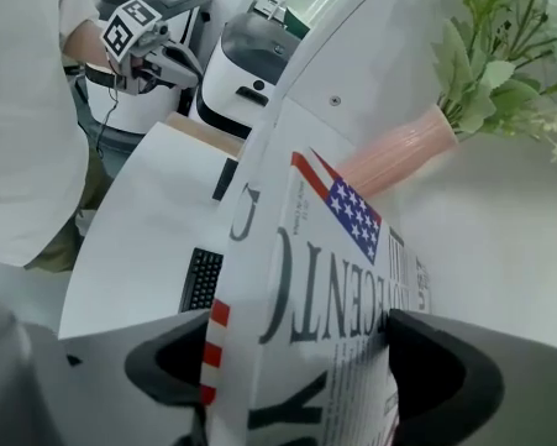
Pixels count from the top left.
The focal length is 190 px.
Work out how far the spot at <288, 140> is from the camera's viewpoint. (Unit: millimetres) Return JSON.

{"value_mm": 194}

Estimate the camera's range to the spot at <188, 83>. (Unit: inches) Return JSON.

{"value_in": 10.7}

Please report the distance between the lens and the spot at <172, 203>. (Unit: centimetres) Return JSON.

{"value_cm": 61.3}

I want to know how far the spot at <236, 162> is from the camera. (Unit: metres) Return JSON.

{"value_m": 0.636}

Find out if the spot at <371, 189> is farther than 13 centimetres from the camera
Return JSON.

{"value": true}

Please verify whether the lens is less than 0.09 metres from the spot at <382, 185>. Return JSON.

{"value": false}

